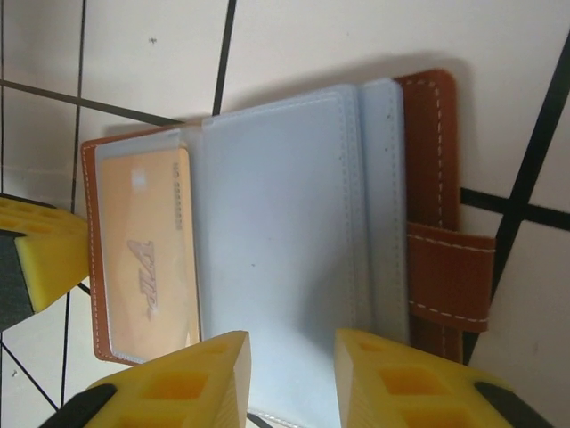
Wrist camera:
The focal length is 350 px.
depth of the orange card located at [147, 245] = 139 mm
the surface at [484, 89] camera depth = 83 mm
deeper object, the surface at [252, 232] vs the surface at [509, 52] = the surface at [252, 232]
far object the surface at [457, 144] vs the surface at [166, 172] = the surface at [166, 172]
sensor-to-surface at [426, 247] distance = 85 mm
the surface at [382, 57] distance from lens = 95 mm
